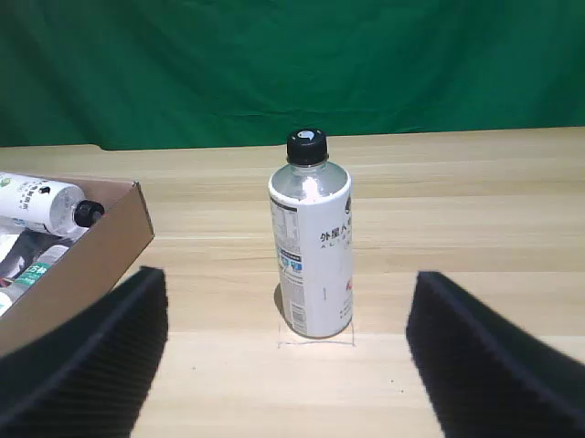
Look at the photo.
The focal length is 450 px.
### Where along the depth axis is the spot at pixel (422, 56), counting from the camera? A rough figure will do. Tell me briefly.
The estimated depth of the spot at pixel (422, 56) from the camera is 67 centimeters.

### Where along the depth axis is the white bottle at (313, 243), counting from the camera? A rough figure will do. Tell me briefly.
The estimated depth of the white bottle at (313, 243) from the camera is 35 centimeters.

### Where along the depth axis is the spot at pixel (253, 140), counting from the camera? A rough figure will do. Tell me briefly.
The estimated depth of the spot at pixel (253, 140) from the camera is 76 centimeters.

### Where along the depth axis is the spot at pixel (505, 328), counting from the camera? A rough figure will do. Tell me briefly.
The estimated depth of the spot at pixel (505, 328) from the camera is 9 centimeters.

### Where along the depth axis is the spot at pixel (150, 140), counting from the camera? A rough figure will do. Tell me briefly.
The estimated depth of the spot at pixel (150, 140) from the camera is 77 centimeters.

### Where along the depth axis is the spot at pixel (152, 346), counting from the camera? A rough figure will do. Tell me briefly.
The estimated depth of the spot at pixel (152, 346) from the camera is 11 centimeters.

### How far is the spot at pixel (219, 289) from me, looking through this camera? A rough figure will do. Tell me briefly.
The z-distance from the camera to the spot at pixel (219, 289) is 47 centimeters.

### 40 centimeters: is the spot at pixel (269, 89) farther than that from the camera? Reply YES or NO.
YES

